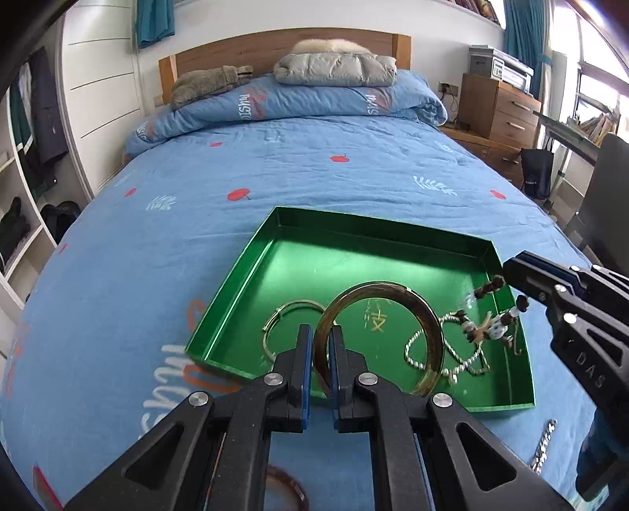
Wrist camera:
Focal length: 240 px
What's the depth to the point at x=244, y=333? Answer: 21.5 centimeters
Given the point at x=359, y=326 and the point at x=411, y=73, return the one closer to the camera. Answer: The point at x=359, y=326
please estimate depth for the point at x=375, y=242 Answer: 30.2 centimeters
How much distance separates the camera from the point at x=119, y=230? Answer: 36.0 centimeters
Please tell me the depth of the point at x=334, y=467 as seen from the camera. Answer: 13.5 centimeters
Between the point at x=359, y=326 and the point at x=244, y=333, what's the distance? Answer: 10.9 centimeters
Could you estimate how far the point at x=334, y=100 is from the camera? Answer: 84.3 centimeters
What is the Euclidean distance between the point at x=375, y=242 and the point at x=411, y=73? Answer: 133.9 centimeters
